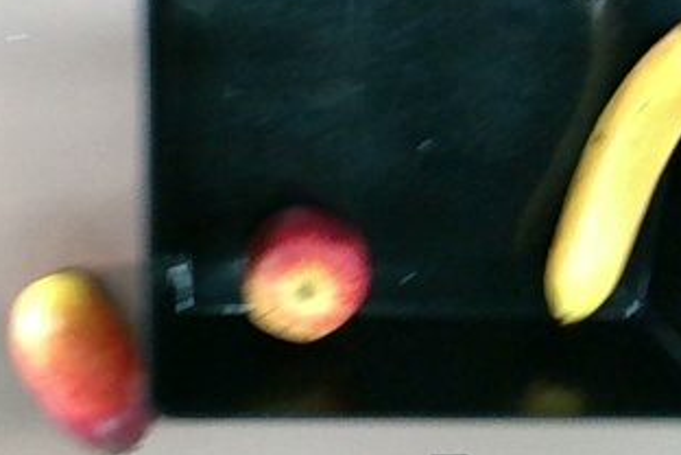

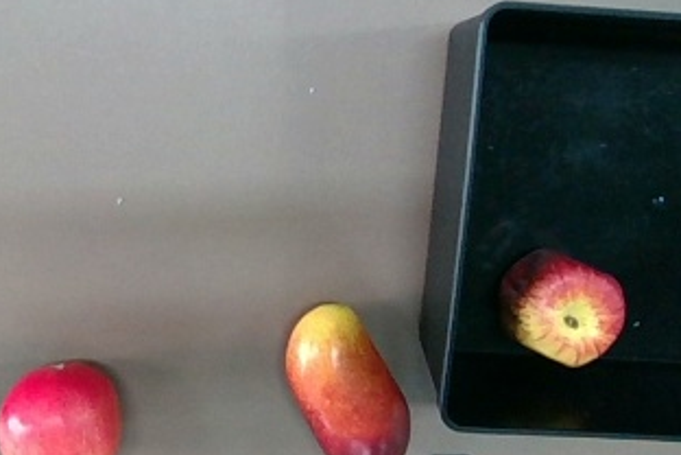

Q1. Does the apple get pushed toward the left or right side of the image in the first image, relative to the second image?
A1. Left

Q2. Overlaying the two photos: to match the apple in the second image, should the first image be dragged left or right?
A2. Right

